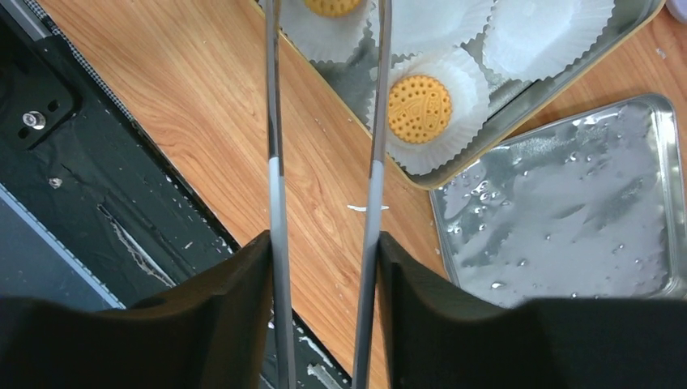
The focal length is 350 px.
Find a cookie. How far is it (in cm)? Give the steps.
Pixel: (420, 109)
Edge pixels: (420, 75), (420, 143)
Apparent span = 143 - 75 = 68 px
Physical span ≈ 4.8 cm
Distance from the camera = focal length * physical span / apparent span = 350 * 4.8 / 68 = 24.7 cm
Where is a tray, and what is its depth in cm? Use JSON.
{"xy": [559, 214], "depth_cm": 28.6}
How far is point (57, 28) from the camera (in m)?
0.261
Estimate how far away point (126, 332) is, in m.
0.049
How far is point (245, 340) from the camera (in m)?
0.109
